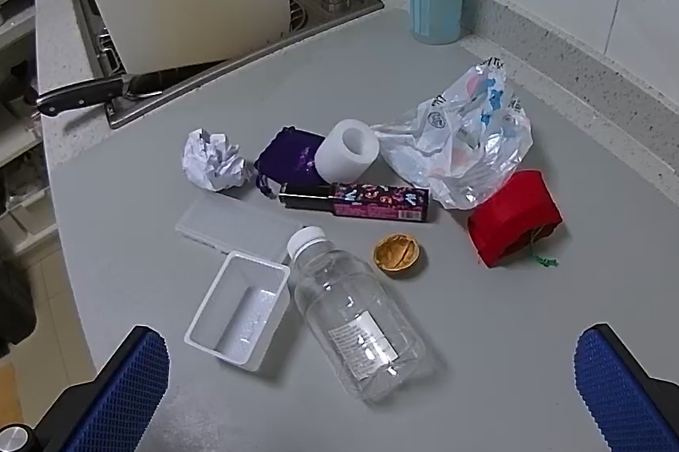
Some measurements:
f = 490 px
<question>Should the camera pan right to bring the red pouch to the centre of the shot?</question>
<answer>yes</answer>
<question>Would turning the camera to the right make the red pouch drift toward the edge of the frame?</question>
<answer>no</answer>
